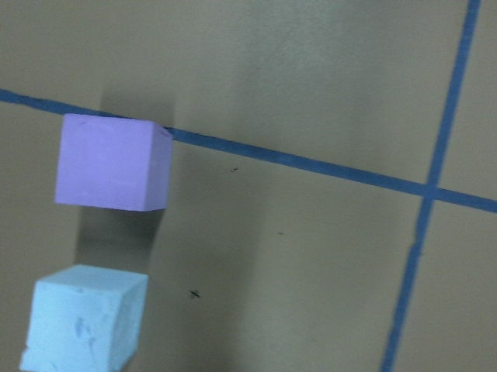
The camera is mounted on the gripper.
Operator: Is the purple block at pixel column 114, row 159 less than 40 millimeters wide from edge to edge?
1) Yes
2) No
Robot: 2
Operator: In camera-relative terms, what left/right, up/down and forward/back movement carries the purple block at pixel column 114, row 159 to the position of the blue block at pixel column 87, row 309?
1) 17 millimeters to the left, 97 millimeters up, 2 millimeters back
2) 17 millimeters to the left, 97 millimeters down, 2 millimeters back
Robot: 2
